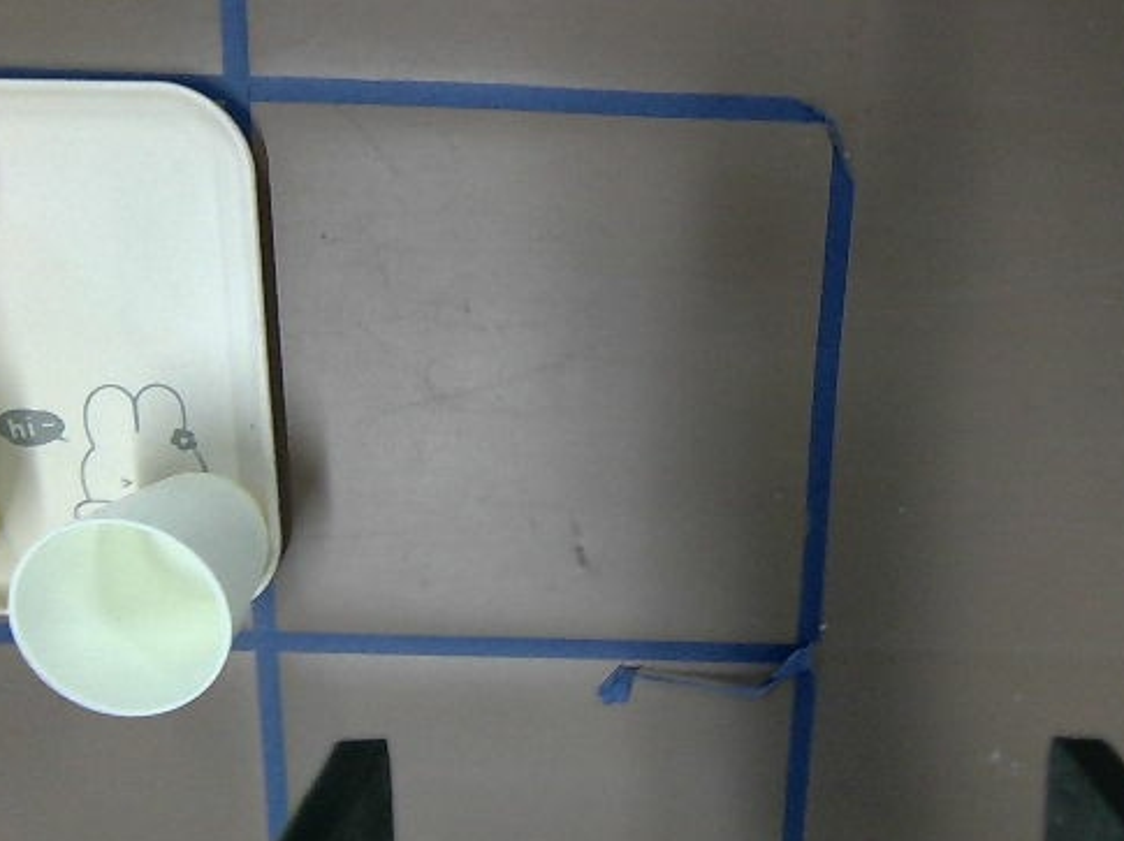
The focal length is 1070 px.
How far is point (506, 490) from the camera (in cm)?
46.1
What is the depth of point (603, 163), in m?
0.428
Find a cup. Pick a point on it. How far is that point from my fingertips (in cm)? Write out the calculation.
Where the fingertips would meet: pixel (728, 758), depth ≈ 16.0 cm
Cup: pixel (133, 598), depth ≈ 44.1 cm
Ahead = object depth - fingertip depth = 44.1 - 16.0 = 28.1 cm
Right of the fingertips ≈ -22.3 cm
Down from the fingertips ≈ 3.5 cm
Distance = √(ahead² + right² + down²) = √(28.1² + (-22.3)² + 3.5²) = 36.0 cm
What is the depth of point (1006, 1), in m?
0.416
